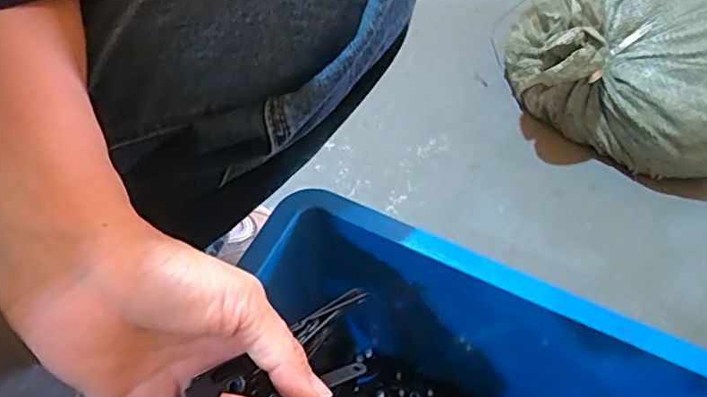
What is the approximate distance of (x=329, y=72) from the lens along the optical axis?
272mm

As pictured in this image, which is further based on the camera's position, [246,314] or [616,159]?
[616,159]

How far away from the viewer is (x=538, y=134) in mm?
670

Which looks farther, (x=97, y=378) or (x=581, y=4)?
(x=581, y=4)

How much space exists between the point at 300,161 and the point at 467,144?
31.6 centimetres

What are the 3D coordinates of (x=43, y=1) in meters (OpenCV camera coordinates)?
(-0.130, -0.084, 0.253)

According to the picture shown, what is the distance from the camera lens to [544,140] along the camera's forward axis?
0.665 m

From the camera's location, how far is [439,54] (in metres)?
0.750

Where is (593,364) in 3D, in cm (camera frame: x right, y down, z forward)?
(15.5, 10.7, 36.4)

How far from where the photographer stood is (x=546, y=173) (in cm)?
64.7

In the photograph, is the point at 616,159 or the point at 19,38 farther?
the point at 616,159

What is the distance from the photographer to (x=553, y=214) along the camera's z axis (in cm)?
64.1

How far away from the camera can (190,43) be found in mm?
264

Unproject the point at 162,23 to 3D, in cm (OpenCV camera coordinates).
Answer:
(-8.4, -7.8, 26.3)

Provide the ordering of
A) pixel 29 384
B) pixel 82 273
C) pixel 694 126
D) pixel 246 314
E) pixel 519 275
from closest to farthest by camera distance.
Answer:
pixel 82 273 < pixel 246 314 < pixel 519 275 < pixel 29 384 < pixel 694 126

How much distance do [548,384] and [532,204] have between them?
261 millimetres

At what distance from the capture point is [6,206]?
0.203 meters

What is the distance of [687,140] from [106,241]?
1.866ft

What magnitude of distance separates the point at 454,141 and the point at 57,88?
49.3 centimetres

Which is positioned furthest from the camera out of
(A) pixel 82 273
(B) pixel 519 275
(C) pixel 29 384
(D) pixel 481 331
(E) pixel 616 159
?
(E) pixel 616 159

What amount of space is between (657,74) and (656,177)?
0.372 ft

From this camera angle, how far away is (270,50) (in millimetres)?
266

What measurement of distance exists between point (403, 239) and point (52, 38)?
0.681ft
